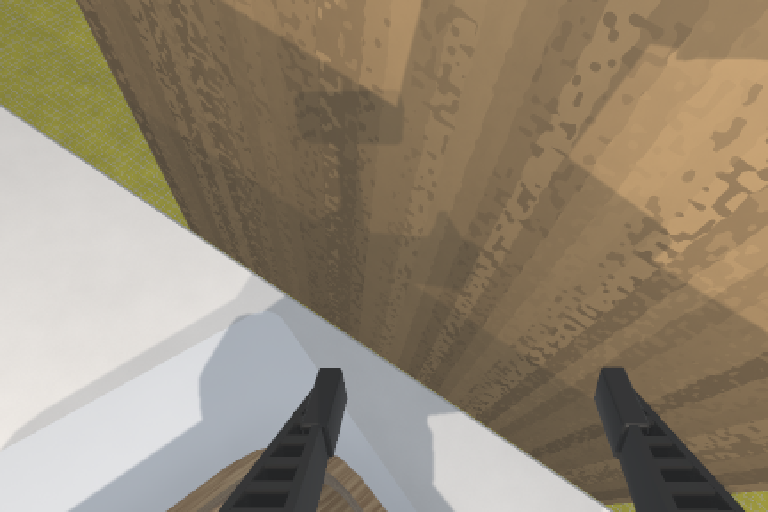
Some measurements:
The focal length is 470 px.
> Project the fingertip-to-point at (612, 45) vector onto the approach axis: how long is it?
~0.322m
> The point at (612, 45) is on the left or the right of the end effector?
Right
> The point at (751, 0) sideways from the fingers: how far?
0.189m right
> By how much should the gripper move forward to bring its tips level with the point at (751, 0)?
~0.267m
